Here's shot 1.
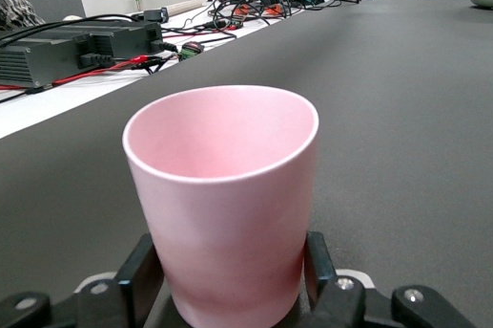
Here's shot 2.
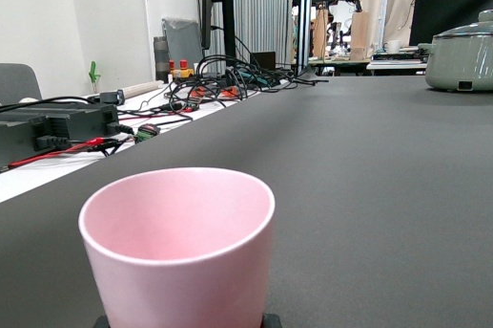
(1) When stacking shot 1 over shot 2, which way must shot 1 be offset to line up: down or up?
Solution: Down
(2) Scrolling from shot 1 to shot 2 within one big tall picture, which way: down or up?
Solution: Up
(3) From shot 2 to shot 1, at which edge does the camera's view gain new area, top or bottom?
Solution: Bottom
